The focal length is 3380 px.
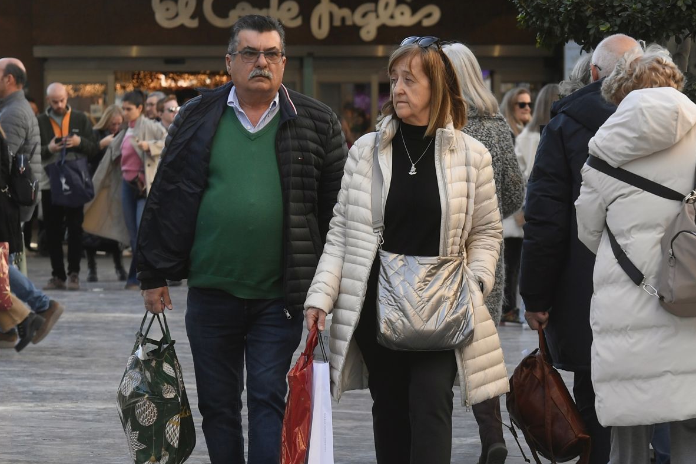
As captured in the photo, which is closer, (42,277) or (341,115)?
(42,277)

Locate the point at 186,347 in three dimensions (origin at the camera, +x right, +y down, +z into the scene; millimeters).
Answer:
(-1241, 888, 25976)

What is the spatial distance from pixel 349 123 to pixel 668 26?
4068cm

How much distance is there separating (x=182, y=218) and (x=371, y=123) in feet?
150

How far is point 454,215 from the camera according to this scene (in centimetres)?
1204

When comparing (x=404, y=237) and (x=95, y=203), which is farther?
(x=95, y=203)

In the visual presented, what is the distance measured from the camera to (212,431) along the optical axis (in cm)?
1291

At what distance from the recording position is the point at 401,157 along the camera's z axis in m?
12.2

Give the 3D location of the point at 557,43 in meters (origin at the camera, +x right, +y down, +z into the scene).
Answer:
(1.10, -0.99, 17.86)

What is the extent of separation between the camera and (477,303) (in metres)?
12.0

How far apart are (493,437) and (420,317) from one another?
416cm

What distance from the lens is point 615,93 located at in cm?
1210

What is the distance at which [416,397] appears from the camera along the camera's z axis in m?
12.1

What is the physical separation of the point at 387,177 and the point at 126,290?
24.2m

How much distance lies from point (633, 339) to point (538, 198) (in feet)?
7.90

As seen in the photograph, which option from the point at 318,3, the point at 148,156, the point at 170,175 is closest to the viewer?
the point at 170,175

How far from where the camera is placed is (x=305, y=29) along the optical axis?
56898 mm

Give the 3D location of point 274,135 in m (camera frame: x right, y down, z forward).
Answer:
(-0.28, -0.36, 12.74)

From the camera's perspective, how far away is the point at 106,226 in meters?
35.8

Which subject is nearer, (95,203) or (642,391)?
(642,391)

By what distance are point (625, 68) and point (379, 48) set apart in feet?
148

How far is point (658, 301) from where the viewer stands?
10.6m

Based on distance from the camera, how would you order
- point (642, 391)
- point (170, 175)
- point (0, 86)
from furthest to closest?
point (0, 86) → point (170, 175) → point (642, 391)
